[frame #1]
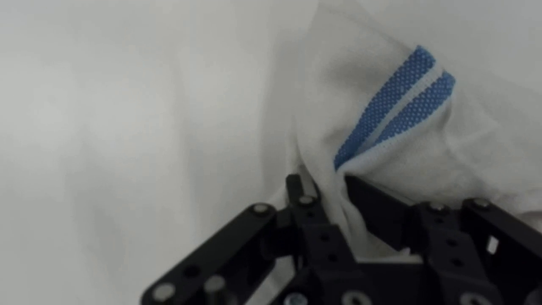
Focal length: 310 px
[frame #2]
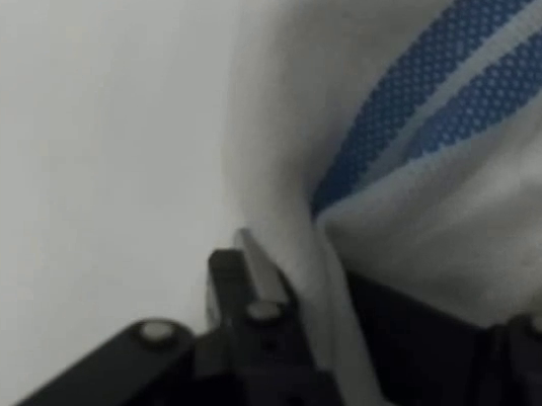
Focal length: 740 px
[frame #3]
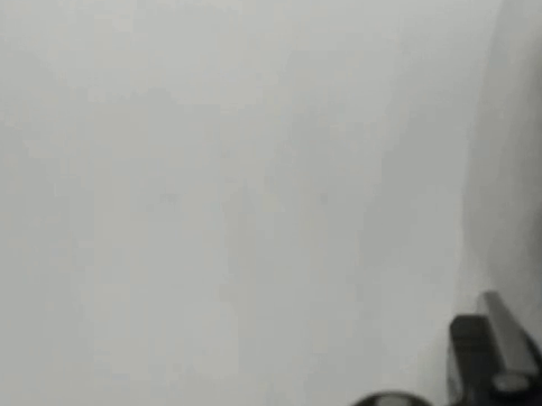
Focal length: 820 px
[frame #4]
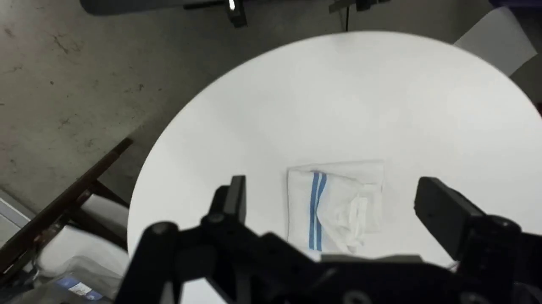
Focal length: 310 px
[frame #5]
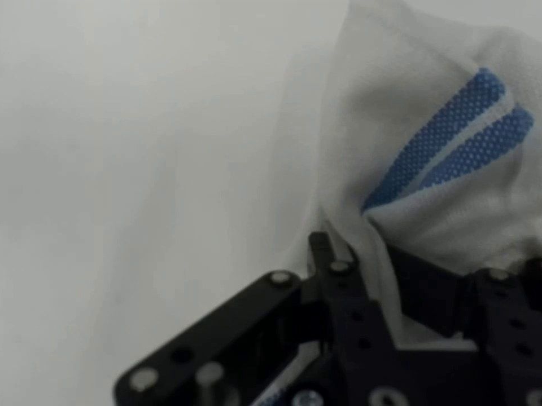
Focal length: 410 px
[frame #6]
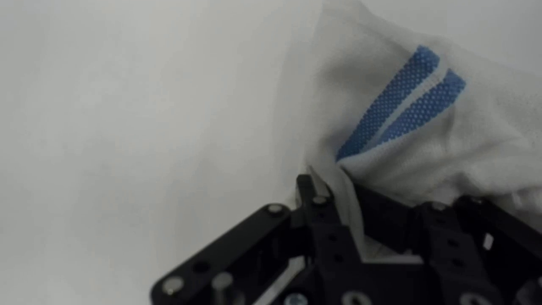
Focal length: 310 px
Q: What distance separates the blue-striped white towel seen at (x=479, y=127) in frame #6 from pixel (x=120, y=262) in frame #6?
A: 267 millimeters
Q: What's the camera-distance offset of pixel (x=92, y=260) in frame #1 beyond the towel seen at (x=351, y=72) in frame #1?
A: 70 millimeters
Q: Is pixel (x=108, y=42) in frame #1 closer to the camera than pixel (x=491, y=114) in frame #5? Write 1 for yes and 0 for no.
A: 0
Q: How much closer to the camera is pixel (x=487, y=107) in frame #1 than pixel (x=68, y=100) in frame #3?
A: 207 millimeters
